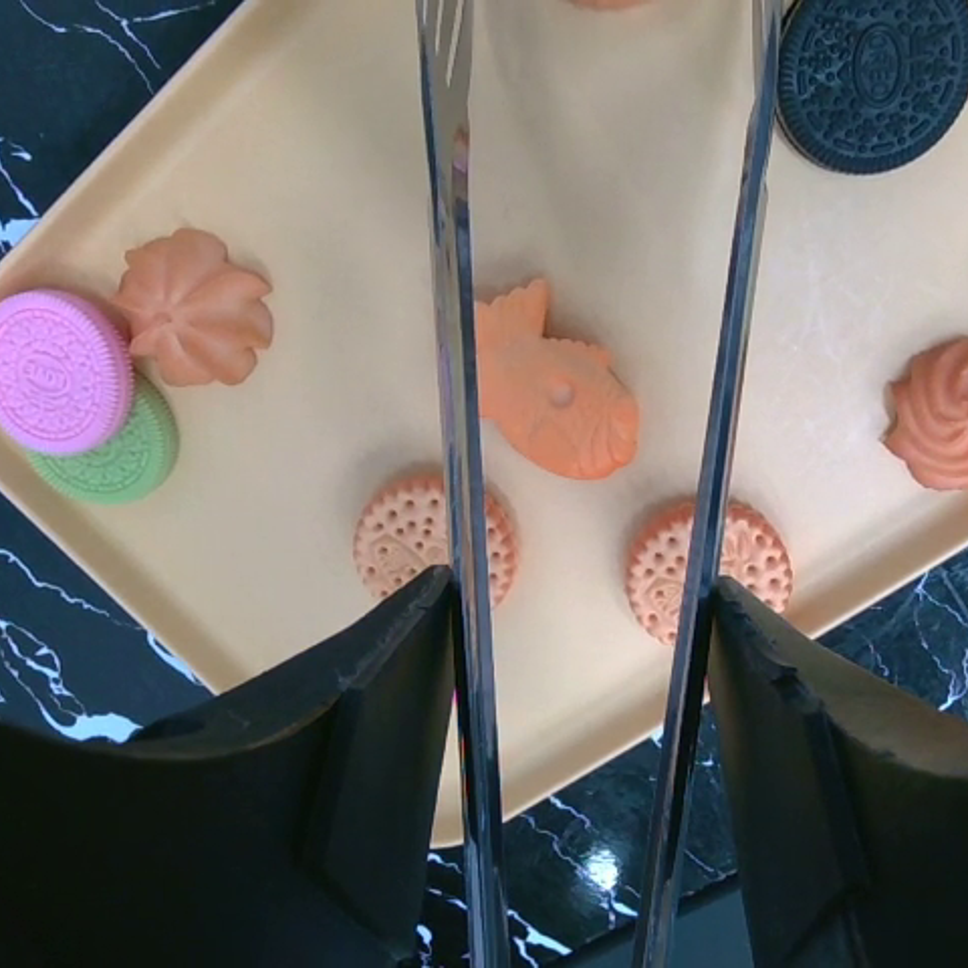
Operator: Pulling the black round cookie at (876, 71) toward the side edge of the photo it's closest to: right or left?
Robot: right
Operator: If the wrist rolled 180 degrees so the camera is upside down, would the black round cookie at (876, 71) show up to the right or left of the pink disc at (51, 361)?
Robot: left
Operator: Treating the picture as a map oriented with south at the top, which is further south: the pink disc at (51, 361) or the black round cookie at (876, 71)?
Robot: the black round cookie
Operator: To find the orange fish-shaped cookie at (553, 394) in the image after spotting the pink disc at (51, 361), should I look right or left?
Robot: right
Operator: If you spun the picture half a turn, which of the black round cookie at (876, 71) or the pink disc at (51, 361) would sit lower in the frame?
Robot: the black round cookie
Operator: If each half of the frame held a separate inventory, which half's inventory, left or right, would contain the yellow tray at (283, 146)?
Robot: left
